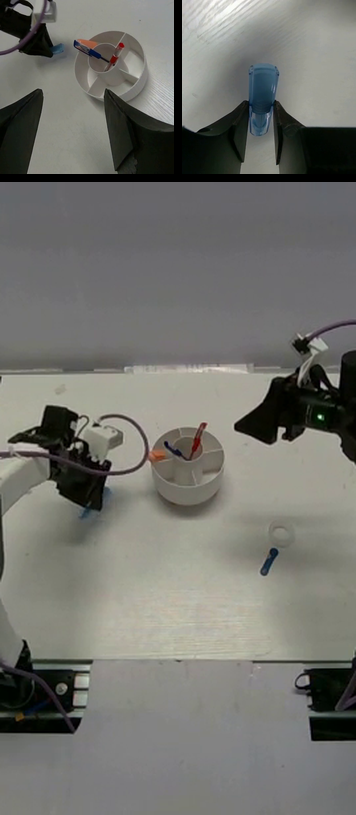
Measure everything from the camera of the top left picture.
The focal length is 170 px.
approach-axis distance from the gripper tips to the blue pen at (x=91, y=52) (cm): 15.6
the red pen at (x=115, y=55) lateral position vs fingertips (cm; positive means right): +6.8
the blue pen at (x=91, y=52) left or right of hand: right
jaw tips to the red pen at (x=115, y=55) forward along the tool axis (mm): 129
